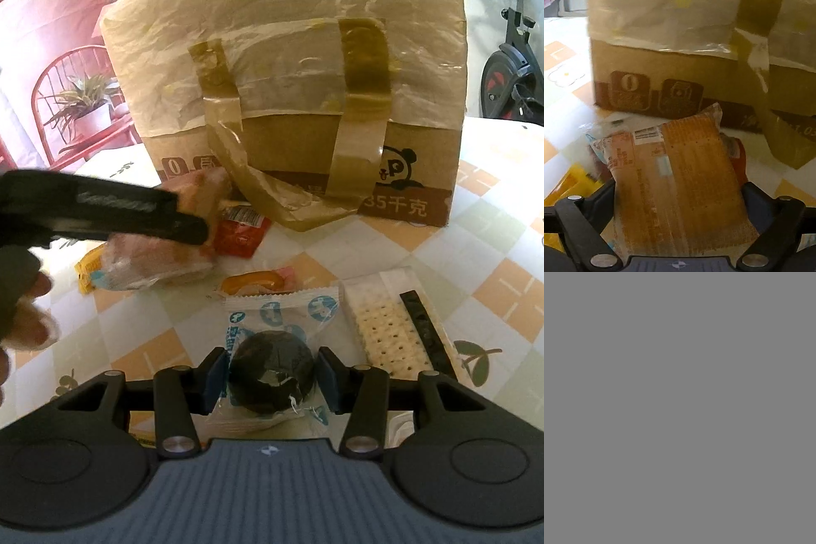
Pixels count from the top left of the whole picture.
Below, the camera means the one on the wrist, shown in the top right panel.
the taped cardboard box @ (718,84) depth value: 8 inches.
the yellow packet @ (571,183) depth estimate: 7 inches.
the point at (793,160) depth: 8 inches.
